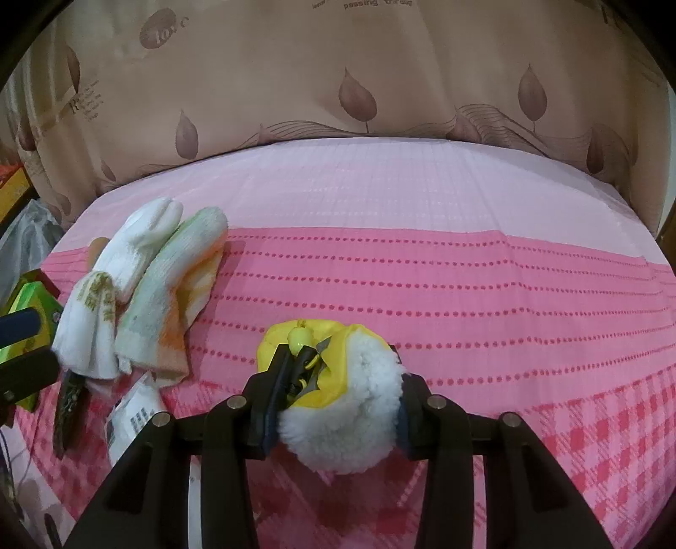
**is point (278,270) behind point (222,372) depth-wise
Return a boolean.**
True

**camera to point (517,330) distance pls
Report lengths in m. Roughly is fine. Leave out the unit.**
0.12

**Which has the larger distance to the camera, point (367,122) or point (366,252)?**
point (367,122)

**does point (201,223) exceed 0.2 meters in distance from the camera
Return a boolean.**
False

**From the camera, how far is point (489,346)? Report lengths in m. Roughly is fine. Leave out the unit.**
0.12

